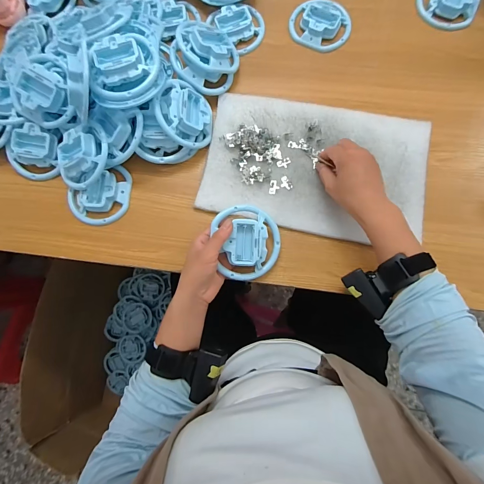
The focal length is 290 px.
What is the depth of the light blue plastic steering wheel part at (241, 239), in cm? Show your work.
Opposite edges: (245, 205), (245, 281)
True size ≈ 10.7 cm
Apparent size = 281 - 205 = 76 px
Depth = focal length × true size / apparent size = 290 × 10.7 / 76 = 40.8 cm
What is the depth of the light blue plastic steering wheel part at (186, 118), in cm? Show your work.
Opposite edges: (183, 81), (183, 146)
True size ≈ 10.0 cm
Apparent size = 146 - 81 = 65 px
Depth = focal length × true size / apparent size = 290 × 10.0 / 65 = 44.6 cm
